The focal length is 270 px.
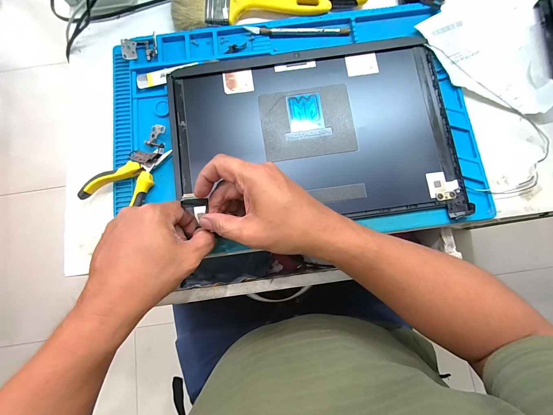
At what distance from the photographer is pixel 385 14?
15.50 inches

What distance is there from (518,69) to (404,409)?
1.530 feet

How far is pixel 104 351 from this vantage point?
8.92 inches

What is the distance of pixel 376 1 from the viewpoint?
407mm

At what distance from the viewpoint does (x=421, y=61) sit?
0.37 meters

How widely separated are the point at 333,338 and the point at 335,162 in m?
0.22

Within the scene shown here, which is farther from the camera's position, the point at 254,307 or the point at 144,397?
the point at 144,397

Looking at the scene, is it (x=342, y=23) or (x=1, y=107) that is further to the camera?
(x=1, y=107)

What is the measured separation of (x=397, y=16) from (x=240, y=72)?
0.25m

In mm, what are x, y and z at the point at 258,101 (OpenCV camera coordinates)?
(-25, -145, 366)

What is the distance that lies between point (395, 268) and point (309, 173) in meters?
0.15

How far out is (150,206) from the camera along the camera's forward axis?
25.9 centimetres

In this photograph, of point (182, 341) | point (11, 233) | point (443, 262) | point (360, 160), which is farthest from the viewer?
point (11, 233)

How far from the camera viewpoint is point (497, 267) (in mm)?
1112

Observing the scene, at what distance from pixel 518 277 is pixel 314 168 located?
49.46 inches

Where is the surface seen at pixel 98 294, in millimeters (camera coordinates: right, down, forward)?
(-152, 74, 228)

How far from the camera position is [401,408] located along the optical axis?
0.695ft

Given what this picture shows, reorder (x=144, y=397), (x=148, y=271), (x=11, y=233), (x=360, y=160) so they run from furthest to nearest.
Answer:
(x=11, y=233) > (x=144, y=397) > (x=360, y=160) > (x=148, y=271)

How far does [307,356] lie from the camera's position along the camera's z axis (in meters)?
0.29

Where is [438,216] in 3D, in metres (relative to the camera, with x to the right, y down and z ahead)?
(0.205, 0.012, 0.338)

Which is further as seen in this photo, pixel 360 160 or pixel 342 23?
pixel 342 23

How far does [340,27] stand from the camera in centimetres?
39.2

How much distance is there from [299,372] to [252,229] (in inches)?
6.16
